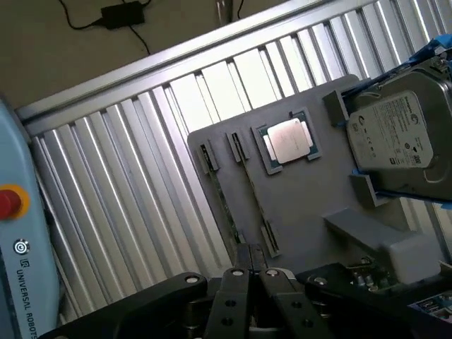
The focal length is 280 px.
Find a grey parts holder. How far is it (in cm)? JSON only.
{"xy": [275, 210], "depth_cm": 32.0}
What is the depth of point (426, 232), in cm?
32.7
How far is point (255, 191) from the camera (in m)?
0.315
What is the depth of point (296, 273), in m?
0.320
